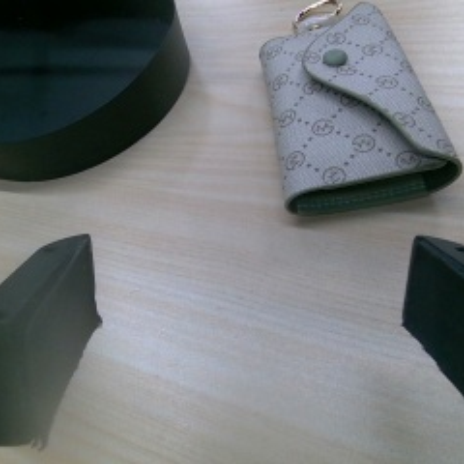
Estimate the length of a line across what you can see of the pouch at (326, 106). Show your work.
Physical size ≈ 6.1 cm
Edges: (273, 117), (423, 88)
Size in pixels = √((423 − 273)² + (117 − 88)²) = 153 px
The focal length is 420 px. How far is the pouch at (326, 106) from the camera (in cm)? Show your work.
Distance = focal length × physical size ÷ size in pixels = 420 × 6.1 ÷ 153 = 16.7 cm
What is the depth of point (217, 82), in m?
0.238
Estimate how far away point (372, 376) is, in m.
0.137
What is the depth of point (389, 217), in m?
0.166
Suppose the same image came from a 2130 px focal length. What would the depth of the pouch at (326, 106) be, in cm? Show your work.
Distance = focal length × physical size ÷ size in pixels = 2130 × 6.1 ÷ 153 = 84.9 cm
